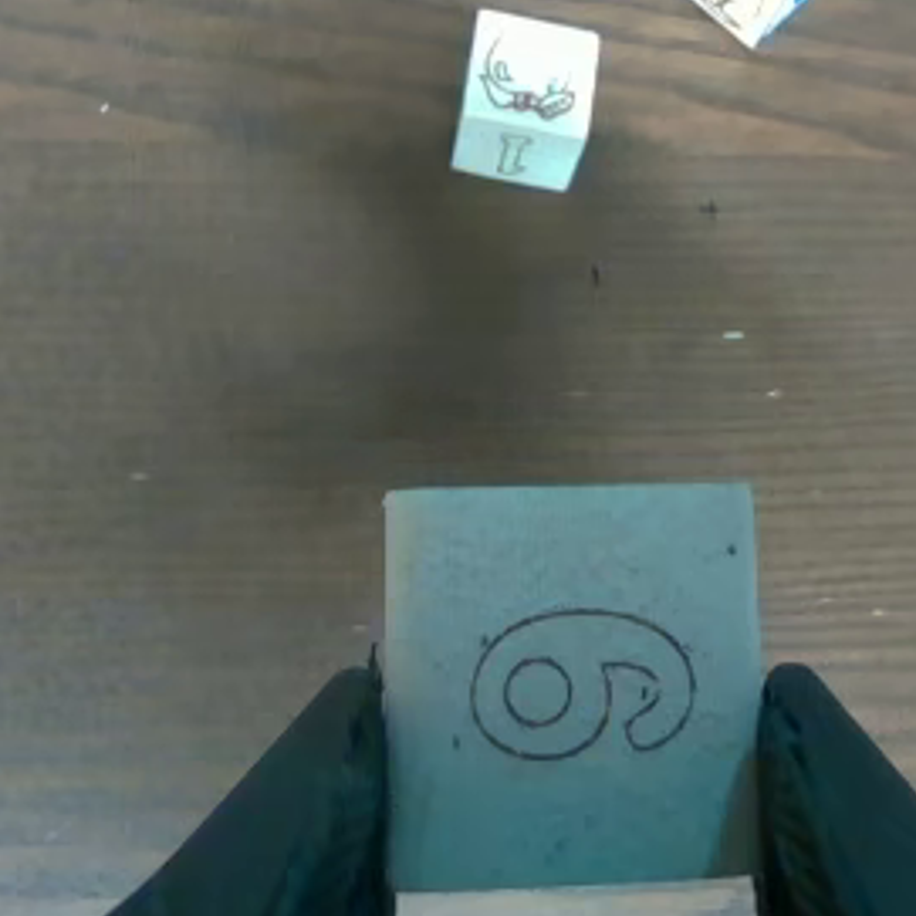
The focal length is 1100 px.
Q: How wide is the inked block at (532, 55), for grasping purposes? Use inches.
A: Maybe 1.1 in.
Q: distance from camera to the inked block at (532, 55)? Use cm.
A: Around 26.1 cm.
